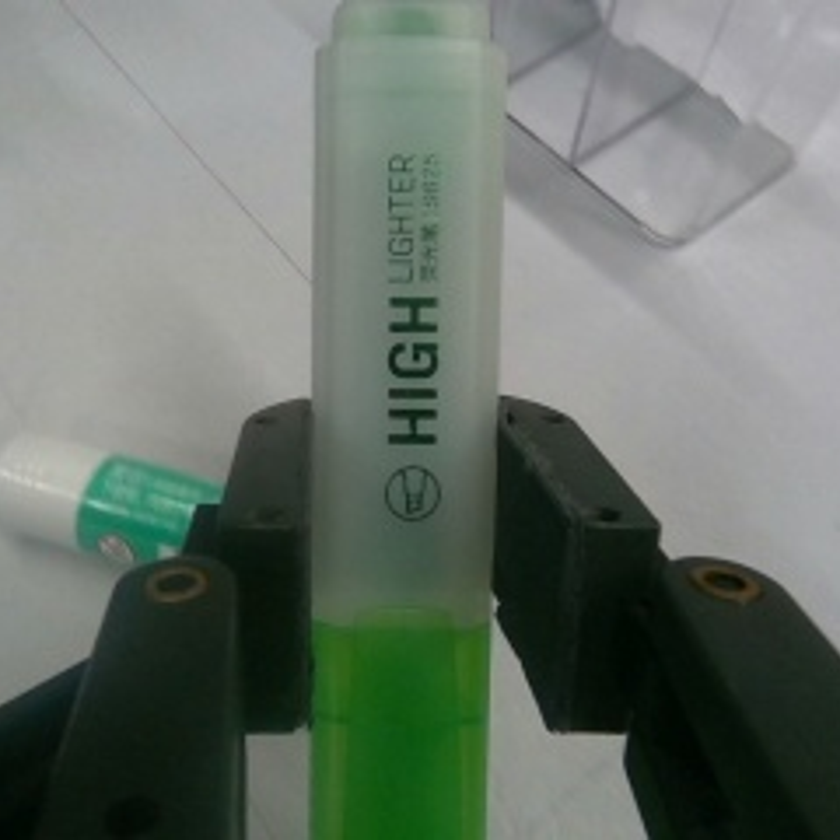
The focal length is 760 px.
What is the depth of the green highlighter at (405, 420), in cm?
8.5
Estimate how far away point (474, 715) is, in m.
0.08
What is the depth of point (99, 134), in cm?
26.3
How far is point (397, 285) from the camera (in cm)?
8.0
